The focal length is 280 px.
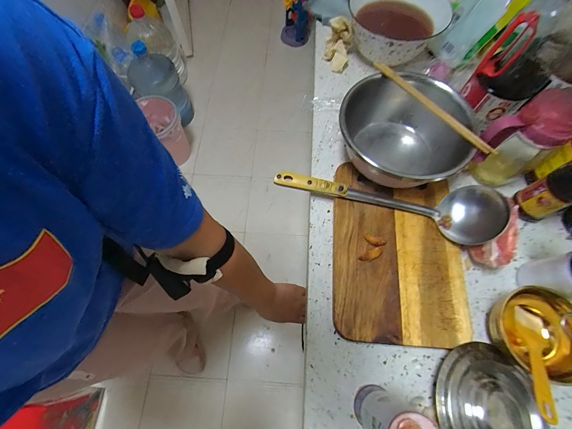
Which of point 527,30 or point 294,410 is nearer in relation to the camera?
point 527,30

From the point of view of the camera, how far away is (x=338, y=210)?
1.530 ft

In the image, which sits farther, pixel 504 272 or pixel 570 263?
pixel 504 272

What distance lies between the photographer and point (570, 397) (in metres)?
0.378

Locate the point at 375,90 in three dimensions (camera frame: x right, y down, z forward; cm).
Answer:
(14.8, -20.6, 45.6)

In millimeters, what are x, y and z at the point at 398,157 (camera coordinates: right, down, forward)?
(217, -110, 534)

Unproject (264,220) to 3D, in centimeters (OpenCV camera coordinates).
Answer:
(-11.2, 3.2, 141.9)

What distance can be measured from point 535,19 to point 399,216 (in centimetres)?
32.4

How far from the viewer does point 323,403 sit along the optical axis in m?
0.382

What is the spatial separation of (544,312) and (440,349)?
0.146 meters

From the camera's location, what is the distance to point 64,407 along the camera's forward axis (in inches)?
33.87

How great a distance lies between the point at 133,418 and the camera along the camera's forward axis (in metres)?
1.070

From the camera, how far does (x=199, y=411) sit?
39.33 inches

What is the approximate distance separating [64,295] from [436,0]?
807 millimetres

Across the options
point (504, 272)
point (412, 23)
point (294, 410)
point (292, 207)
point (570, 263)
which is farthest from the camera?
point (292, 207)

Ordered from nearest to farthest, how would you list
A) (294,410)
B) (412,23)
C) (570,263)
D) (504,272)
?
(570,263) < (504,272) < (412,23) < (294,410)

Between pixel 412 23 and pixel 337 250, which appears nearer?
pixel 337 250

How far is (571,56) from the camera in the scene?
0.436 m

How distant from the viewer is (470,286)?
1.443 feet

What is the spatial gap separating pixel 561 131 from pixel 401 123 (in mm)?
228

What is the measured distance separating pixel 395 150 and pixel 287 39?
178.4 centimetres

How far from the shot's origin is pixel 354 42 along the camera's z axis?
62.0 centimetres

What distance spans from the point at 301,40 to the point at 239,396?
1.971 m
